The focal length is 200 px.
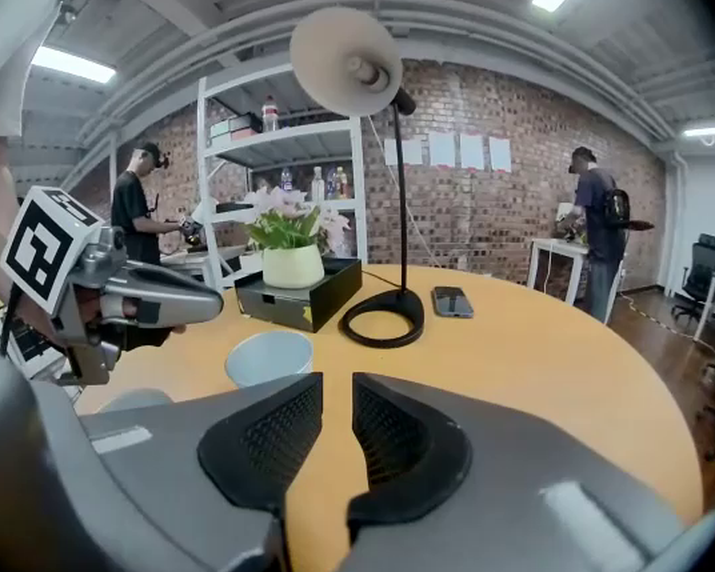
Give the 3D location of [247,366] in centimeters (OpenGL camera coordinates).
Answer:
(-9.9, -7.4, -16.1)

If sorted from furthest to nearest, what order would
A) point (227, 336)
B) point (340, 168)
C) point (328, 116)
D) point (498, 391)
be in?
point (328, 116) → point (340, 168) → point (227, 336) → point (498, 391)

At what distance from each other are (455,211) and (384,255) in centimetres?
69.2

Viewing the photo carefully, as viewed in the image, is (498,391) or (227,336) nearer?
(498,391)

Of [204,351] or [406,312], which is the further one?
[406,312]

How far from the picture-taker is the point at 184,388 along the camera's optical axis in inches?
7.55

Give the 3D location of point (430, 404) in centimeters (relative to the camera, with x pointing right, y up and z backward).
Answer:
(3.0, -4.8, -7.4)

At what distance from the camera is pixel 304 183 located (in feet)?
4.83

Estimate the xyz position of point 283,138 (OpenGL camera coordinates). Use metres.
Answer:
(-0.373, 0.770, -0.843)

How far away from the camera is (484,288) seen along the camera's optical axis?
50.5 cm

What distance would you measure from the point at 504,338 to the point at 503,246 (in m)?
1.72

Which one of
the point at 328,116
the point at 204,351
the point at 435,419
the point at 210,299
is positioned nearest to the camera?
the point at 435,419

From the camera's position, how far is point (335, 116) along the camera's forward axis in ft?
4.20

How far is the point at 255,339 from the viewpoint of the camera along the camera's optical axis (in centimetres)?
17.1

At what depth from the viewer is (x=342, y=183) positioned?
103.6 cm

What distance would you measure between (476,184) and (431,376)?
1.76 meters

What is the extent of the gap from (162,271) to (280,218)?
0.22 meters

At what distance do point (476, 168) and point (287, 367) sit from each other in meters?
1.90

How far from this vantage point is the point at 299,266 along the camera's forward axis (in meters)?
0.35

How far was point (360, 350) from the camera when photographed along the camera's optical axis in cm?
29.1

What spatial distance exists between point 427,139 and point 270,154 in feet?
3.95

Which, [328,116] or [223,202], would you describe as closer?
[328,116]

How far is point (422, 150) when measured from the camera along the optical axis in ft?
4.47
